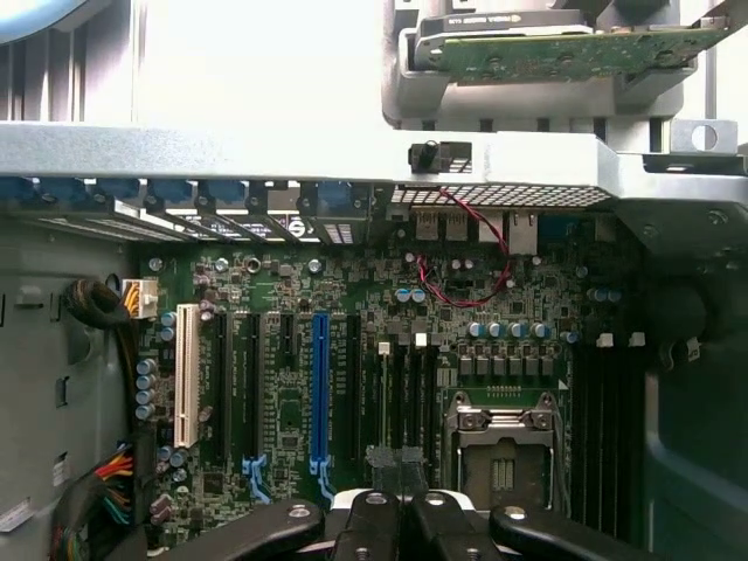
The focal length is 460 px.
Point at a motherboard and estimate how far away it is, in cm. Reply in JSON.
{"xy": [305, 373], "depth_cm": 29.2}
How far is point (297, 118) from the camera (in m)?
0.308
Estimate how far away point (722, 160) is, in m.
0.163
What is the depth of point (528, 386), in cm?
29.4
